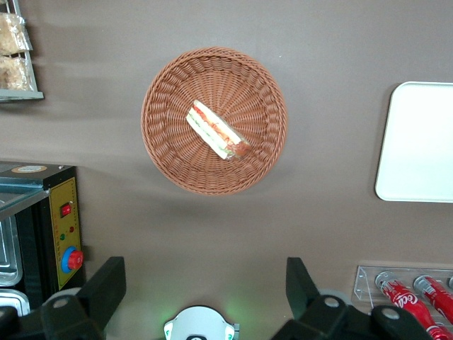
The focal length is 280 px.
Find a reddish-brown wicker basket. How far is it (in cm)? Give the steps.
Pixel: (221, 77)
Edges: (213, 47), (213, 194)
Size in the image = 194 - 47 = 147 px
Real size ≈ 29.1 cm
Distance = focal length · real size / size in the image = 280 · 29.1 / 147 = 55.4 cm
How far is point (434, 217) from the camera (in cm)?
65.8
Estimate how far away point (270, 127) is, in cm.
58.3
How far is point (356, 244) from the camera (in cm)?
67.9
